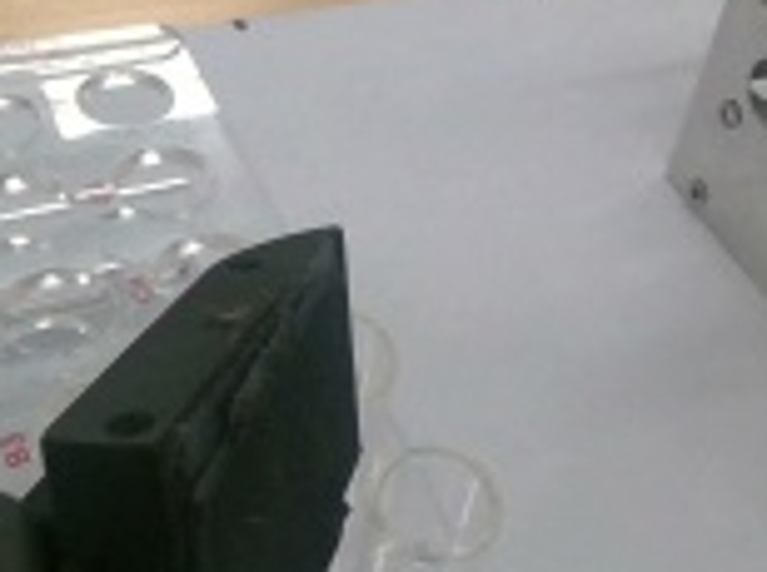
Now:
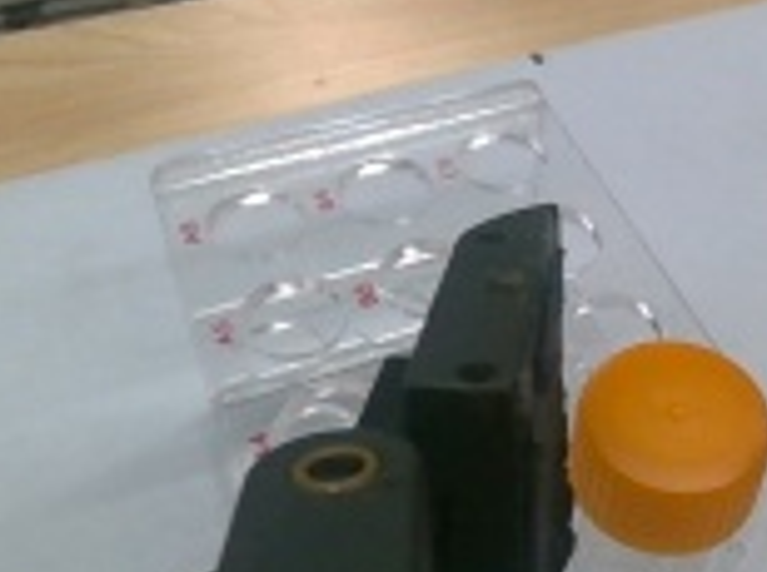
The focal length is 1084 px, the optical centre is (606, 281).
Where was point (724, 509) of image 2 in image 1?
moved
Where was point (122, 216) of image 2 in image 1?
out of view
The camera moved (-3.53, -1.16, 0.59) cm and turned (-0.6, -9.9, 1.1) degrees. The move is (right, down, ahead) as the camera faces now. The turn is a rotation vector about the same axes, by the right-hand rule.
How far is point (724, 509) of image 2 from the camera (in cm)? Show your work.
In image 1: it moved, so can't triangulate
Depth by eye ≈ 10.9 cm
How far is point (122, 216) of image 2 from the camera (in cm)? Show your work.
In image 1: out of view, so can't triangulate
Depth by eye ≈ 28.9 cm
